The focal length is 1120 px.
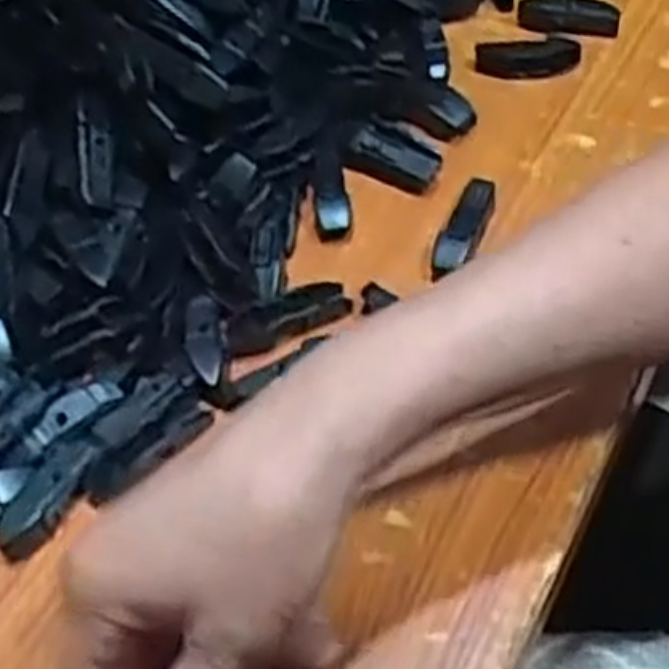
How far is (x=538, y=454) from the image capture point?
0.44 m

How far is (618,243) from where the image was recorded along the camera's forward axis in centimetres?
33.1

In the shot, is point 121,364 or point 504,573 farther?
point 121,364

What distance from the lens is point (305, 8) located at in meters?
0.55

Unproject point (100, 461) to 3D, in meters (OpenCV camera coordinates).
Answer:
(-0.086, 0.048, 0.448)

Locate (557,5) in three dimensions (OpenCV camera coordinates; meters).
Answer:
(0.114, -0.169, 0.564)

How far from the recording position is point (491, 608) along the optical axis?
0.40m

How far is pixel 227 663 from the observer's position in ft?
1.12

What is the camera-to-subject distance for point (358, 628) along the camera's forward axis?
1.339 ft

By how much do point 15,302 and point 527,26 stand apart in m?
0.28

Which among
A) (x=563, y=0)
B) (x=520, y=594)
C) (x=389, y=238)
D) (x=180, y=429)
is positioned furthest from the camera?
(x=563, y=0)

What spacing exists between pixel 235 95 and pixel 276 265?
0.08 meters

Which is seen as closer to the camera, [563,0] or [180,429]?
[180,429]

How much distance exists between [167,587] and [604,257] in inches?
6.27

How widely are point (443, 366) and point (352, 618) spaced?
0.13m

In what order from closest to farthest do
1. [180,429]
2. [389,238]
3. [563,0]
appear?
[180,429] < [389,238] < [563,0]

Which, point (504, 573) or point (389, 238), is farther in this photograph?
point (389, 238)

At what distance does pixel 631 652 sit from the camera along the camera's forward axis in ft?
1.56

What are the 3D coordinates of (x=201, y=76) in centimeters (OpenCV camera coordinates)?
(-5.5, -11.0, 49.1)

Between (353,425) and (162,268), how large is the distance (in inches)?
7.37

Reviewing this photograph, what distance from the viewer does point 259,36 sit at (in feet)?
1.76

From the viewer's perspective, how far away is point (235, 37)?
520 millimetres

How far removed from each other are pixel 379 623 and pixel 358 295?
0.14 meters
